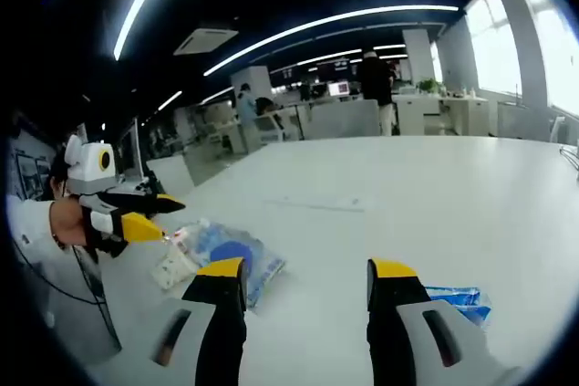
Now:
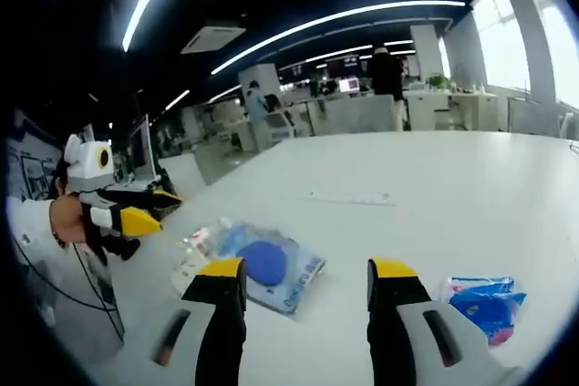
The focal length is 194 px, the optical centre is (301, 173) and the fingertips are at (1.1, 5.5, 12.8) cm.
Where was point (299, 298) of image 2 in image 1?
[259, 294]
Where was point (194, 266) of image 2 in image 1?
[173, 262]
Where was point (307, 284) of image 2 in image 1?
[267, 281]
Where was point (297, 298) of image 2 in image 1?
[258, 294]
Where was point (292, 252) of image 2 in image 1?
[258, 252]
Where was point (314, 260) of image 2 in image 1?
[275, 260]
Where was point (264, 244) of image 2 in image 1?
[235, 243]
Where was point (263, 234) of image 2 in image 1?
[235, 234]
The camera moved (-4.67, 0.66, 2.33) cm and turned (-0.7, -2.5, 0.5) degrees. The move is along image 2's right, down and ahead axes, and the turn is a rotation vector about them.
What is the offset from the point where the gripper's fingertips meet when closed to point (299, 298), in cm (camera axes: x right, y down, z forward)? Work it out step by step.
Match in image 1: (259, 294)
Lens distortion: too large to triangulate
Depth by eye: about 22.5 cm
Right of the camera: about -0.3 cm
Down from the camera: about 17.2 cm
From the fingertips = (right, down, depth) - fingertips = (-0.3, 17.2, 22.5) - (1.1, 5.5, 12.8) = (-1.4, 11.7, 9.7) cm
Between the fingers? no
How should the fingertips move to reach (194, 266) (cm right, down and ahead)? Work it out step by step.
Match in image 1: (173, 262)
Lens distortion: too large to triangulate
Depth by eye: about 27.2 cm
Right of the camera: about -18.8 cm
Down from the camera: about 16.2 cm
From the fingertips = (right, down, depth) - fingertips = (-18.8, 16.2, 27.2) - (1.1, 5.5, 12.8) = (-19.9, 10.7, 14.4) cm
Between the fingers? no
